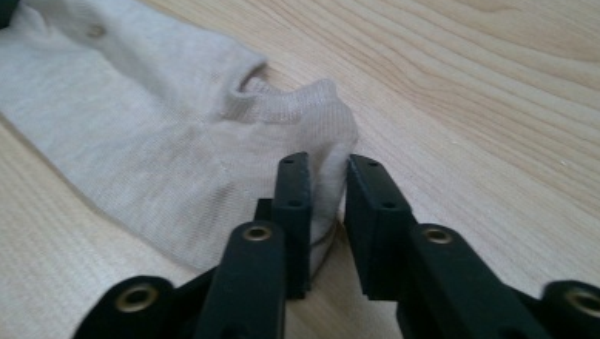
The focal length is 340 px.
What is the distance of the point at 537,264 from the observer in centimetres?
10.8

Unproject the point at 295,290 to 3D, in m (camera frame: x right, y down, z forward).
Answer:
(-0.001, 0.029, 0.079)

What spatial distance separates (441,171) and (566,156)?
50mm

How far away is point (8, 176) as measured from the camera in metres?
0.122

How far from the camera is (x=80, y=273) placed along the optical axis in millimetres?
106

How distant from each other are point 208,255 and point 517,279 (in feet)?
0.313

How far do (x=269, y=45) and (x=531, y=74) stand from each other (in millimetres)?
116

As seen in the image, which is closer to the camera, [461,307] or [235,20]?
[461,307]

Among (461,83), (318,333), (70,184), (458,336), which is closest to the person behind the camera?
(458,336)

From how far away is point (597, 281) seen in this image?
10.5 centimetres

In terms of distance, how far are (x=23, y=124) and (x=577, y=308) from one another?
161 mm

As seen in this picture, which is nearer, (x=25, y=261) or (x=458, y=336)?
(x=458, y=336)

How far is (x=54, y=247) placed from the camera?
110 millimetres

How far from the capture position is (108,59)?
0.135 metres

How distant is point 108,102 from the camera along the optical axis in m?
0.121

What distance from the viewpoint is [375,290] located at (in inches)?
2.99

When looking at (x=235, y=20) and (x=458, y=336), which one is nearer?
(x=458, y=336)

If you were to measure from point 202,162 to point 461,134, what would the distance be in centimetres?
9.8

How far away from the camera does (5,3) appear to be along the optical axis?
14.2 cm

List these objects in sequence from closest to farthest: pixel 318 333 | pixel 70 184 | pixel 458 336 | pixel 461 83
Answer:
1. pixel 458 336
2. pixel 318 333
3. pixel 70 184
4. pixel 461 83

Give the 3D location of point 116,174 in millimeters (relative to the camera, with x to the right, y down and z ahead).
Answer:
(-56, 2, 103)

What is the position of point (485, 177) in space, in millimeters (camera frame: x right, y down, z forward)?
(67, 3, 122)

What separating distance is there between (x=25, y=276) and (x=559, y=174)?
186mm
